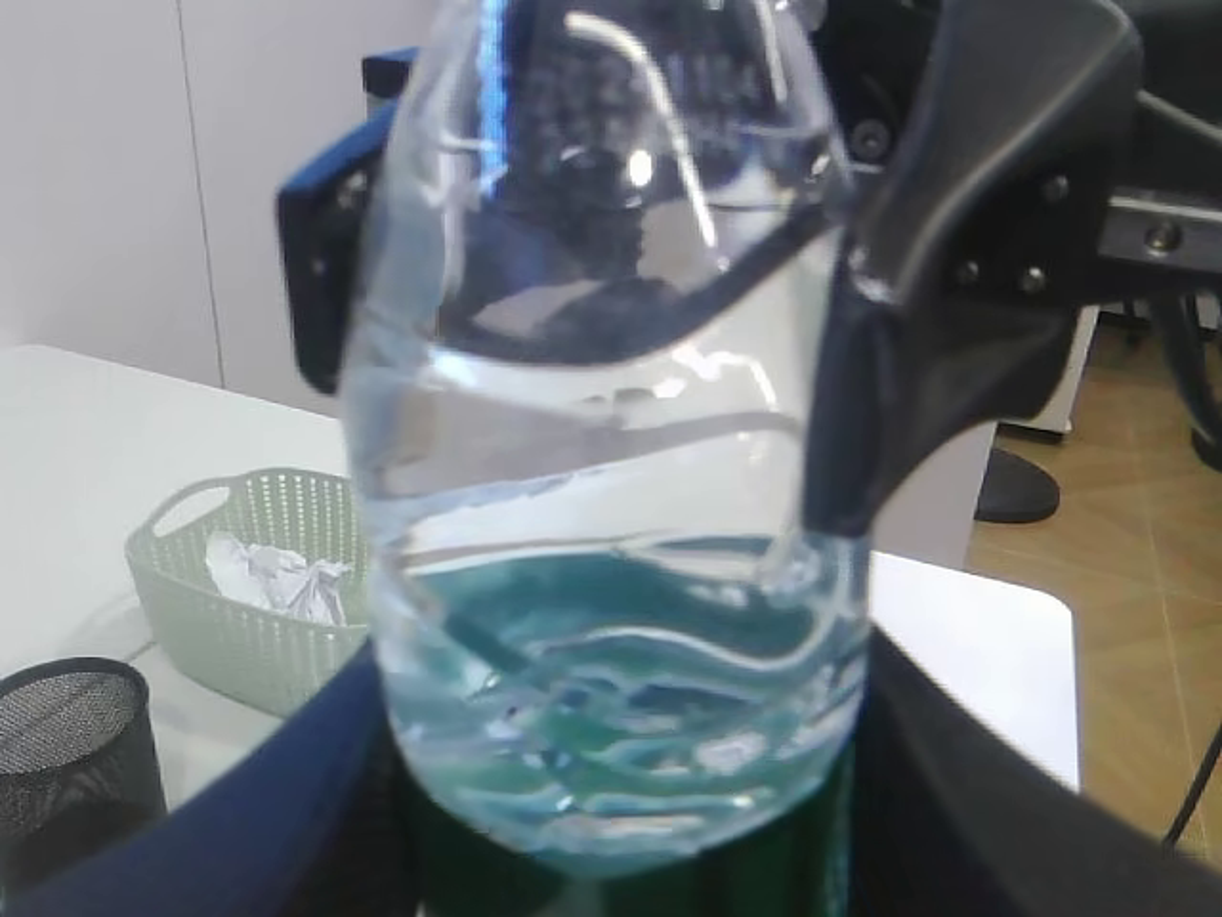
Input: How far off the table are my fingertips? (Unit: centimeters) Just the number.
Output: 34.6
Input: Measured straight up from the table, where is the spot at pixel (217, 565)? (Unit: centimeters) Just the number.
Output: 9.1
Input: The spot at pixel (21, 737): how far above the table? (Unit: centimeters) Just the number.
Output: 8.0
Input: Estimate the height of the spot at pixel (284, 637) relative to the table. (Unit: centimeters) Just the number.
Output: 7.7
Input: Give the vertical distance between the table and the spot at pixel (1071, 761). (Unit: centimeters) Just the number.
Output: 0.0
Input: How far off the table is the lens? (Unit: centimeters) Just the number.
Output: 42.6
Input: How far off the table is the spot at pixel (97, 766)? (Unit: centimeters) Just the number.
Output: 9.6
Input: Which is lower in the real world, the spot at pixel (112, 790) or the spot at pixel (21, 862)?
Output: spot at pixel (21, 862)
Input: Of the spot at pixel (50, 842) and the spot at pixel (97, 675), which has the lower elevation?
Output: spot at pixel (50, 842)
